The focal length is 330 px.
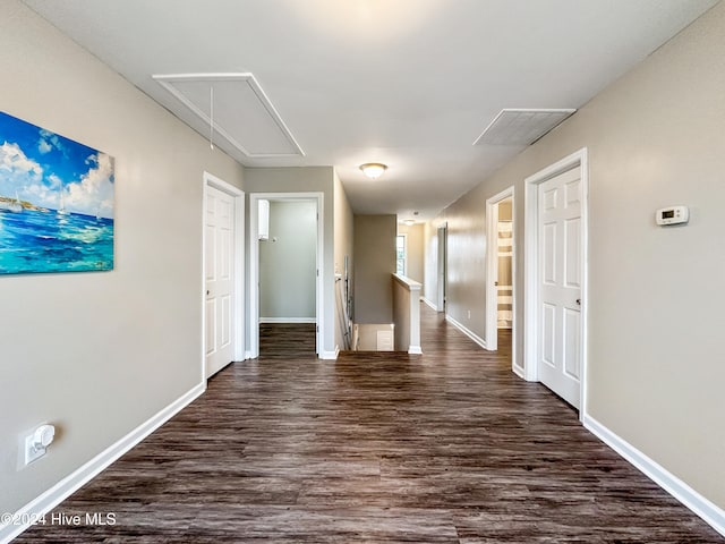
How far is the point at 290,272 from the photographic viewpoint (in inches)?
276

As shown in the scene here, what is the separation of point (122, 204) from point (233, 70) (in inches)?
44.0

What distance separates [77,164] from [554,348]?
12.6 ft

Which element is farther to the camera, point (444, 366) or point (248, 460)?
point (444, 366)

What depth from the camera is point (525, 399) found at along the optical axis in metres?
3.02

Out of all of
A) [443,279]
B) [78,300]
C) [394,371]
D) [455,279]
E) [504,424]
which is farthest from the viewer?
[443,279]

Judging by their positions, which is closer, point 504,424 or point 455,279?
point 504,424

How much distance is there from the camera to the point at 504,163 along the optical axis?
401cm

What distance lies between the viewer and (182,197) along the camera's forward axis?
2.83 metres

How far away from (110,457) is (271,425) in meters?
0.98

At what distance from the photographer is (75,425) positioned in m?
1.82

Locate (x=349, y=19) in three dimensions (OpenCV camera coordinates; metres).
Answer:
(-0.06, -1.24, 1.63)

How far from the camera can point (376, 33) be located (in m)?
1.71

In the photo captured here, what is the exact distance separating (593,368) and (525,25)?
2.27 meters

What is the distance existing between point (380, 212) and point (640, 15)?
674 cm

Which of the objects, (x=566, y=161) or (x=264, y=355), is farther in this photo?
(x=264, y=355)

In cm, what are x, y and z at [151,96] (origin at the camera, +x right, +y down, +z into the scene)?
(-152, -126, 239)

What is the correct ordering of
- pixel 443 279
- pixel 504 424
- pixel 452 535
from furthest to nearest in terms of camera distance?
pixel 443 279 > pixel 504 424 > pixel 452 535

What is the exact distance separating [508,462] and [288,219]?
6.03m

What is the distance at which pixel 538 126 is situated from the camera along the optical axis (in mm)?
2867

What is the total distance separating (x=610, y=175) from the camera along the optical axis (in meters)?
2.26

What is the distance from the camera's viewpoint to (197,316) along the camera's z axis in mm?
3084

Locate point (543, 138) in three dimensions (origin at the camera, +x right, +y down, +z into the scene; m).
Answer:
(1.71, -1.26, 3.12)
